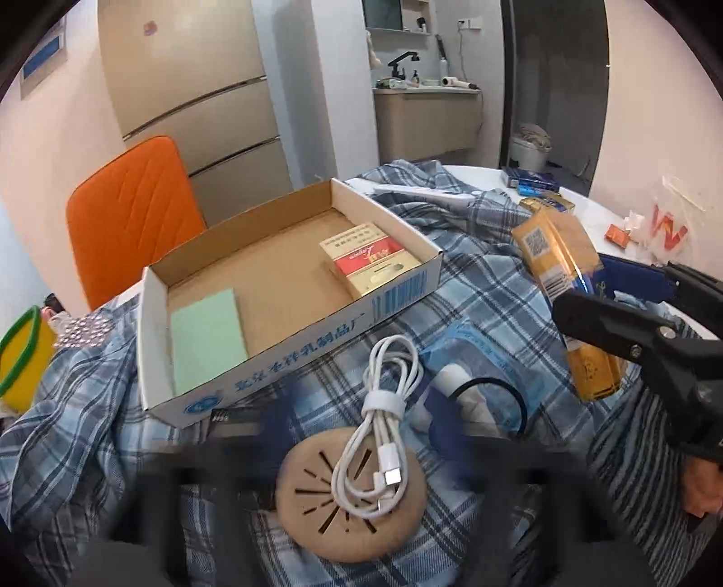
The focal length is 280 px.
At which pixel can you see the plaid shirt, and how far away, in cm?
(475, 289), 22.5 cm

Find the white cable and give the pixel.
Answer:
[384,407]

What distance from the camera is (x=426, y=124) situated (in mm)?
1218

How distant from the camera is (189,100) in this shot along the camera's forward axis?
56.5 centimetres

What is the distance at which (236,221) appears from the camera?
0.273m

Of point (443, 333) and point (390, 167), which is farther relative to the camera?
point (390, 167)

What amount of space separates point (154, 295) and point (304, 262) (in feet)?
0.537

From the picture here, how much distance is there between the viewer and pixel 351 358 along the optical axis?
0.639ft

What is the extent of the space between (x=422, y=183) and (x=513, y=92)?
1768 millimetres

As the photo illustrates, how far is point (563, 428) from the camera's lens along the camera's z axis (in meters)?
0.134

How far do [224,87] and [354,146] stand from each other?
2.138 feet

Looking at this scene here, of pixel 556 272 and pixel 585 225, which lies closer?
pixel 556 272

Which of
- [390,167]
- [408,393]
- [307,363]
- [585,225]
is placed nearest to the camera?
[408,393]

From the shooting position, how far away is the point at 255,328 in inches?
8.60

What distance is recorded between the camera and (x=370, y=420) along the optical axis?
139 mm

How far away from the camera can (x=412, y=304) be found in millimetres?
221

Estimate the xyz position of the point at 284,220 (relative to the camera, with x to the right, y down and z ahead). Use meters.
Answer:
(-0.089, -0.098, 0.302)

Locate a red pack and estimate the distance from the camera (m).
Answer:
[368,258], 0.225 m

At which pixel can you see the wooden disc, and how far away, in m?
(307,506), 0.114 m

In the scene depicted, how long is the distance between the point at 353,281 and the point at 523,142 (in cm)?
235.7

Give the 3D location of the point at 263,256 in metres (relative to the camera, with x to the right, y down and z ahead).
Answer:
(-0.105, -0.052, 0.280)
